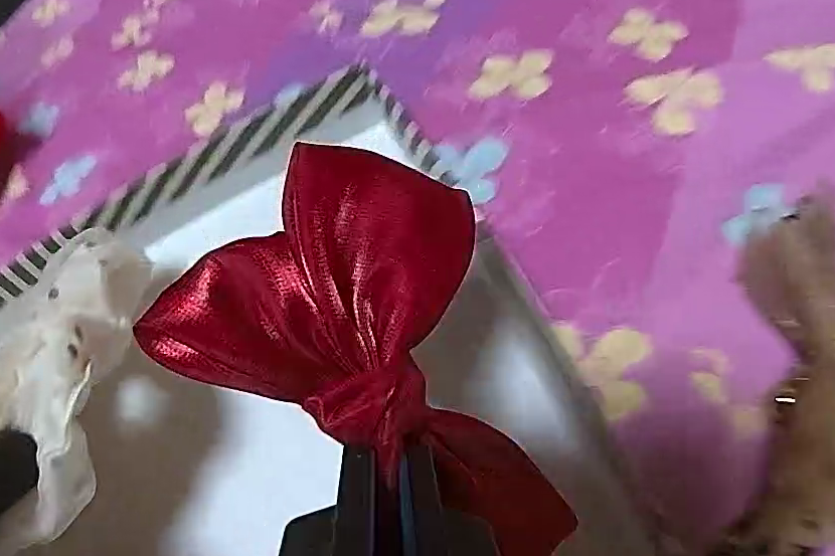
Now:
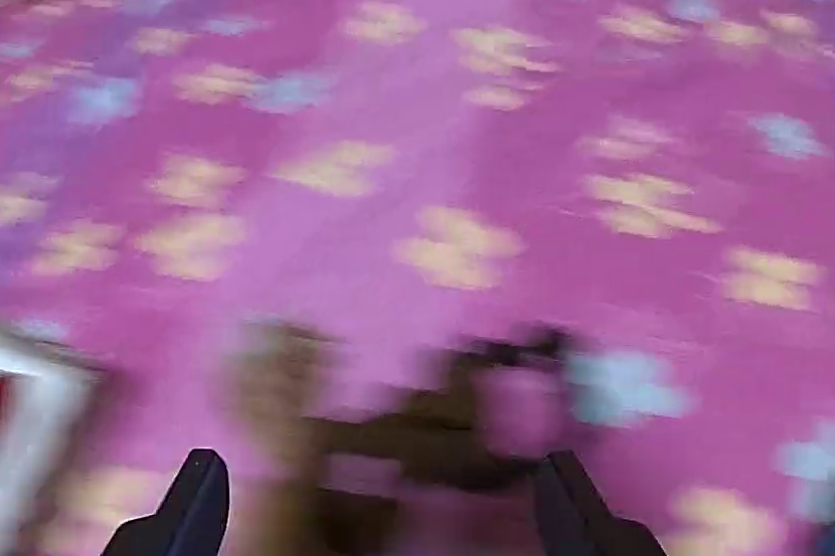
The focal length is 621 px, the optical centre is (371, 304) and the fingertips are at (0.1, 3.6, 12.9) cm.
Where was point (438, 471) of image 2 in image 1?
out of view
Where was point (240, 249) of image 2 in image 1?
[716, 111]
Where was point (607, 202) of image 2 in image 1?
out of view
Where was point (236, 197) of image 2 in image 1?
[685, 58]
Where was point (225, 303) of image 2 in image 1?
[703, 165]
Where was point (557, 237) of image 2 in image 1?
out of view
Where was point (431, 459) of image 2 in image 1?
out of view
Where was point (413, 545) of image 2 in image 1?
out of view
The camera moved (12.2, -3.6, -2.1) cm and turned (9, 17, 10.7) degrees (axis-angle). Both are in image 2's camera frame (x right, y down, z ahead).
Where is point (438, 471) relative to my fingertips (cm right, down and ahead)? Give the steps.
Match in image 1: out of view, so can't triangulate
Estimated depth ~ 21.0 cm
Right of the camera ~ 2.3 cm
Down from the camera ~ 5.8 cm
Offset = (right, down, depth) - fingertips = (2.3, 5.8, 21.0) - (0.1, 3.6, 12.9) = (2.2, 2.2, 8.1) cm
Between the fingers? no
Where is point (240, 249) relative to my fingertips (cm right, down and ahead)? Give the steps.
Match in image 1: (716, 111)
Lens distortion: too large to triangulate
Estimated depth ~ 29.0 cm
Right of the camera = (x - centre x) * depth / focal length = (240 - 371) * 29.0 / 621 = -6.1 cm
Down from the camera = (y - centre y) * depth / focal length = (249 - 304) * 29.0 / 621 = -2.6 cm
Offset = (right, down, depth) - fingertips = (-6.1, -2.6, 29.0) - (0.1, 3.6, 12.9) = (-6.2, -6.2, 16.1) cm
Between the fingers? no
